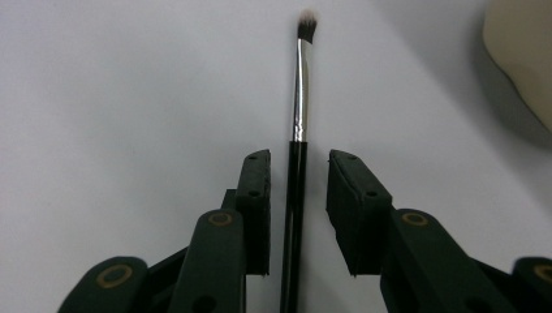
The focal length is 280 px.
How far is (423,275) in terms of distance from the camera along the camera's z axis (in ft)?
0.171

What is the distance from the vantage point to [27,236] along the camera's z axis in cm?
11.6

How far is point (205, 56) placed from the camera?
0.117m

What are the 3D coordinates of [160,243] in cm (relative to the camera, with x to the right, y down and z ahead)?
(-4.7, 3.6, 11.6)

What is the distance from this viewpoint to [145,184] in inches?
4.59

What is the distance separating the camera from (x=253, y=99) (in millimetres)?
117

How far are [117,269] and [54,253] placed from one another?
3.37 inches

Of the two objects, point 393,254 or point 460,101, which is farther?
point 460,101

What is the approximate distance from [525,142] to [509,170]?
13 millimetres

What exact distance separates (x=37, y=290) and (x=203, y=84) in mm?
110

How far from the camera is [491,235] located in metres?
0.117

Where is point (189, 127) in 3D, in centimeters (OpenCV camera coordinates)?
(-3.5, -1.2, 11.7)

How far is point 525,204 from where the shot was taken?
0.117m

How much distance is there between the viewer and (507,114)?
0.117 meters

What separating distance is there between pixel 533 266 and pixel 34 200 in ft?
0.537

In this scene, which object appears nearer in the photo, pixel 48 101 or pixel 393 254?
pixel 393 254

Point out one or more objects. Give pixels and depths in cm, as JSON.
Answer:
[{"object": "brush", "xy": [298, 123], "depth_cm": 11.6}]
